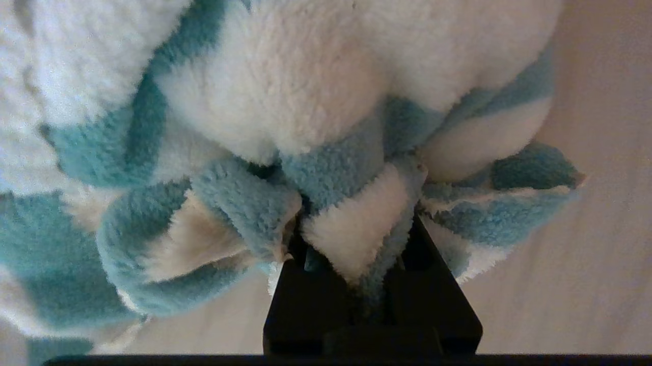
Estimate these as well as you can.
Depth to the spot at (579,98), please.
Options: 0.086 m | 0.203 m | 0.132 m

0.132 m

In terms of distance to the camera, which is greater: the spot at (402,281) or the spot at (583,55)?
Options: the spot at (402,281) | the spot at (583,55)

the spot at (583,55)

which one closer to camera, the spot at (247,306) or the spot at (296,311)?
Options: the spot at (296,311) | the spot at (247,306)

the spot at (296,311)

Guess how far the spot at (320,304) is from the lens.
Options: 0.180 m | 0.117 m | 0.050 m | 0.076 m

0.076 m

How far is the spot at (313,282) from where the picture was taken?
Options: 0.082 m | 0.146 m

0.082 m

